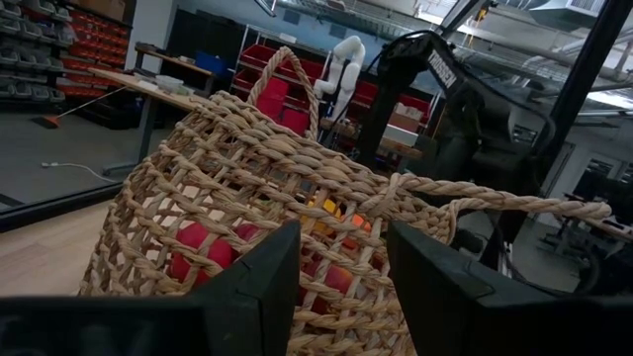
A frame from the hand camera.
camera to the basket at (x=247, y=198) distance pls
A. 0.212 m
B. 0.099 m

A. 0.212 m

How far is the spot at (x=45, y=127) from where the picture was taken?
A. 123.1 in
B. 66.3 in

A. 123.1 in

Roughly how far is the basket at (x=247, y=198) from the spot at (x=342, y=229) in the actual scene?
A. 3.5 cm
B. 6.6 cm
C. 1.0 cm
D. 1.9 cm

B. 6.6 cm

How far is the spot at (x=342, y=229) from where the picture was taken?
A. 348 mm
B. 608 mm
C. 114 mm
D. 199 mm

D. 199 mm

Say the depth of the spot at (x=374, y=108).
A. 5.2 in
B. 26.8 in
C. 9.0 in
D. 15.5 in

B. 26.8 in

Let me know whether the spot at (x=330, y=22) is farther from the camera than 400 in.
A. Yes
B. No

B. No

